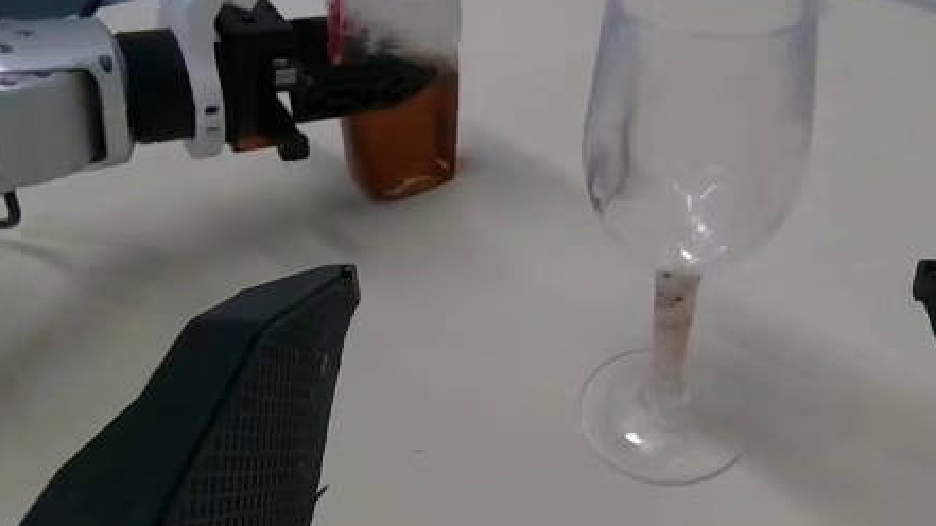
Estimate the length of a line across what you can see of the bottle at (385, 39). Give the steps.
Physical size ≈ 6.1 cm
Edge pixels: (332, 39), (459, 39)
Size in pixels = 459 − 332 = 127 px
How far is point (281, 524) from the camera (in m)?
0.077
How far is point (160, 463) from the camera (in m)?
0.062
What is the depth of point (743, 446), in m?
0.313
